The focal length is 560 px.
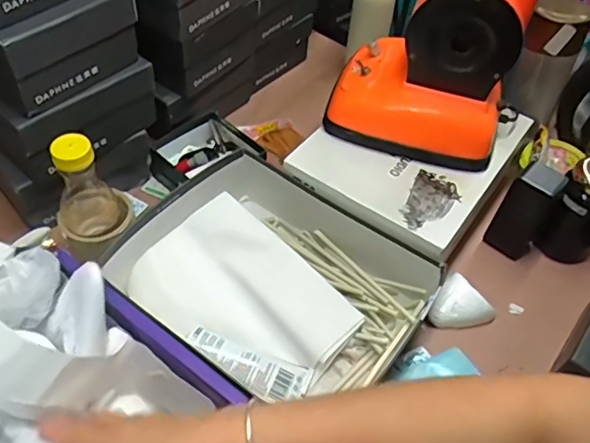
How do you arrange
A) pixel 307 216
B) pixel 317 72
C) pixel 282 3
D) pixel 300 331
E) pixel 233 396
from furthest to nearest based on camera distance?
pixel 317 72, pixel 282 3, pixel 307 216, pixel 300 331, pixel 233 396

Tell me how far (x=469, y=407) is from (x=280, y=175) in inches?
16.73

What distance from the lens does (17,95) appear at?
1.916 feet

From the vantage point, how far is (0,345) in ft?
1.35

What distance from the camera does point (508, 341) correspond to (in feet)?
2.64

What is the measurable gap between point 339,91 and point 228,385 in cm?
41.6

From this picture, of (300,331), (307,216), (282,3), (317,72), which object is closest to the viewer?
(300,331)

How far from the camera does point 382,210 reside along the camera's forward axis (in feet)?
2.17

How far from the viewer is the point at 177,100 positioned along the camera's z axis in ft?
2.57

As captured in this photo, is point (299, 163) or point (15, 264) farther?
point (299, 163)

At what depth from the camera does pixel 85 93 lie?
64.5 cm

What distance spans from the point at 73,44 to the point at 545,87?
0.65m

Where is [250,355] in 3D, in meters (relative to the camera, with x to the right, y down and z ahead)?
(-0.048, 0.146, 0.614)

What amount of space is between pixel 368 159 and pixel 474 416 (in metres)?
0.42

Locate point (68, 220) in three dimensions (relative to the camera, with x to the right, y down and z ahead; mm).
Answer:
(-259, -1, 645)

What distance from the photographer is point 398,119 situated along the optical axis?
693mm

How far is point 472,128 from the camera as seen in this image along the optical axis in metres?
0.69

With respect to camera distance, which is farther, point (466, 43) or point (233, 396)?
point (466, 43)

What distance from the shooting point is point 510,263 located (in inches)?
30.59

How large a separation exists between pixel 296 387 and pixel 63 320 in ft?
0.84

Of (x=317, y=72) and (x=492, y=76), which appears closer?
(x=492, y=76)

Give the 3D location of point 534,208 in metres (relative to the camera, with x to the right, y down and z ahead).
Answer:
(0.311, -0.017, 0.731)

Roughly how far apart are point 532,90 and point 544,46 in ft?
0.24
